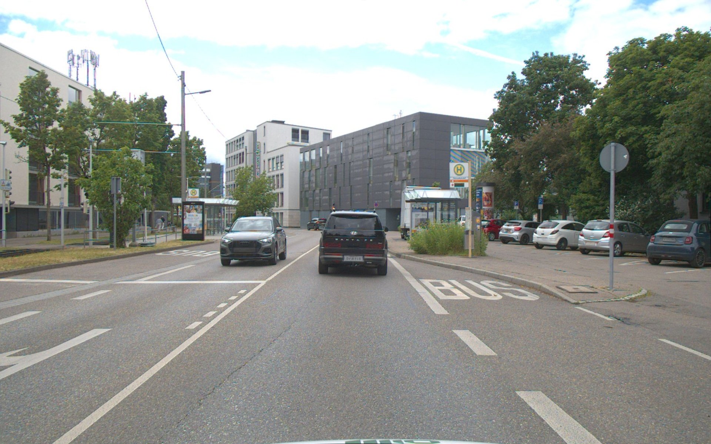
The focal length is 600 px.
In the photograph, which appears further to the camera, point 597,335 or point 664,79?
point 664,79

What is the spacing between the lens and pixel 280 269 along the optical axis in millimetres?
17971

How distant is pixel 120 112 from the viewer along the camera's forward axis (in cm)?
4259

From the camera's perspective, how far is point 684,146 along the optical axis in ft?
72.1

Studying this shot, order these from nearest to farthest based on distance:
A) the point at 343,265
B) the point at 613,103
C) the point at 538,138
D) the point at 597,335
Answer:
the point at 597,335
the point at 343,265
the point at 613,103
the point at 538,138

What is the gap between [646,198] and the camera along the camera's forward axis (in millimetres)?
29714

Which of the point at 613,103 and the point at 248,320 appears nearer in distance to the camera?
the point at 248,320

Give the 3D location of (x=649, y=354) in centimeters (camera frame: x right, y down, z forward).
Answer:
(326, 147, 676)

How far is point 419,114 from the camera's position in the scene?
68.8 metres

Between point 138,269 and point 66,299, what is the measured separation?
22.7 ft

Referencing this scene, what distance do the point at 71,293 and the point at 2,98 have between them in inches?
1519

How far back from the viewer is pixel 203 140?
69.7 meters

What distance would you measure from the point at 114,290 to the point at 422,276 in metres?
7.73

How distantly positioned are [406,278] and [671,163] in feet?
47.5

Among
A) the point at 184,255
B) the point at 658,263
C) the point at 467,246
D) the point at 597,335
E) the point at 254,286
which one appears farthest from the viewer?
the point at 184,255

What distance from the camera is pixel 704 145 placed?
71.1 feet

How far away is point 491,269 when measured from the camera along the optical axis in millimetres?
17322

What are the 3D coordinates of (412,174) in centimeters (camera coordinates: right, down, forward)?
(598, -488, 7006)

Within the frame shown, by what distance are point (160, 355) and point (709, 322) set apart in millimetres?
7658

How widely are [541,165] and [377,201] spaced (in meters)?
29.9

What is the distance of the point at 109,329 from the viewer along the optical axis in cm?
809

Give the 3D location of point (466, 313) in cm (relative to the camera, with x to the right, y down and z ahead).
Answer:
(170, 147, 968)

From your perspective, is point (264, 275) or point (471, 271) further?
point (471, 271)
